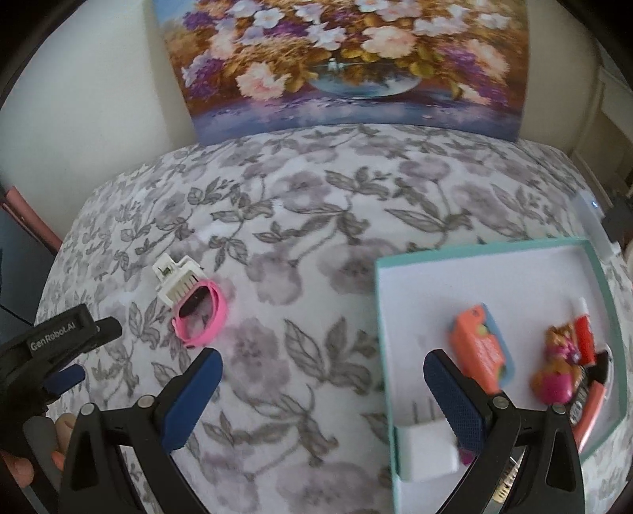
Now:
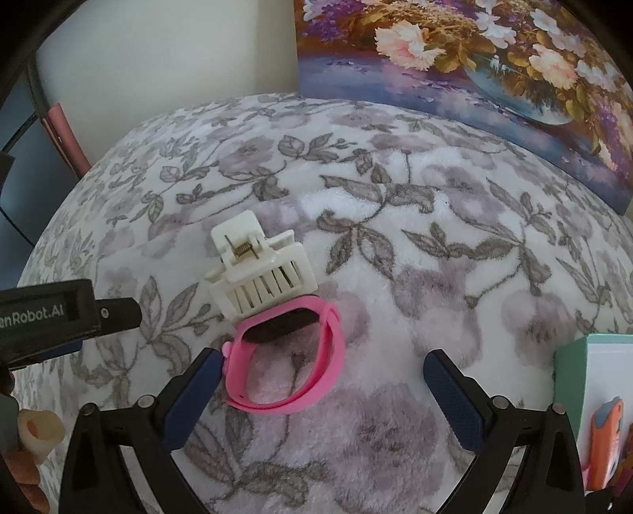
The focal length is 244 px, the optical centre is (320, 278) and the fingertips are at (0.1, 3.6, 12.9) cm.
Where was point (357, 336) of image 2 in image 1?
[230, 299]
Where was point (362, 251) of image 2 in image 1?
[230, 253]
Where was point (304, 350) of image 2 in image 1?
[207, 313]
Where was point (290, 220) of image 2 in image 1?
[195, 247]
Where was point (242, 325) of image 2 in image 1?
[176, 308]
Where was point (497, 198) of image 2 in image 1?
[329, 184]
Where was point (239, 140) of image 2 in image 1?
[165, 198]
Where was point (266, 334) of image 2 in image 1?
[188, 310]
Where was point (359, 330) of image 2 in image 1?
[230, 296]
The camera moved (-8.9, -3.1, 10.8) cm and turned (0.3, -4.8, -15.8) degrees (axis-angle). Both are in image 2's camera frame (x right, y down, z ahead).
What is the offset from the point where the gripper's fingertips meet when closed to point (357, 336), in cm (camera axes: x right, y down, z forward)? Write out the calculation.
Same point in image 1: (230, 299)
Lens distortion: too large to triangulate
Estimated depth ≈ 12.1 cm
Right of the camera = (x - centre x) × depth / focal length = (357 - 320) × 12.1 / 244 = 1.8 cm
Down from the camera = (y - centre y) × depth / focal length = (336 - 278) × 12.1 / 244 = 2.9 cm
From the fingertips = (right, down, depth) - fingertips = (1.8, 2.9, 12.1) - (0.1, 3.6, 12.9) = (1.7, -0.7, -0.8) cm
Between the fingers? yes
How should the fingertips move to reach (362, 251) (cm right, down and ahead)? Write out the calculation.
Same point in image 1: (230, 253)
Lens distortion: too large to triangulate
Estimated depth ≈ 14.5 cm
Right of the camera = (x - centre x) × depth / focal length = (362 - 320) × 14.5 / 244 = 2.5 cm
Down from the camera = (y - centre y) × depth / focal length = (251 - 278) × 14.5 / 244 = -1.6 cm
From the fingertips = (right, down, depth) - fingertips = (2.5, -1.6, 14.5) - (0.1, 3.6, 12.9) = (2.4, -5.2, 1.6) cm
Between the fingers? no
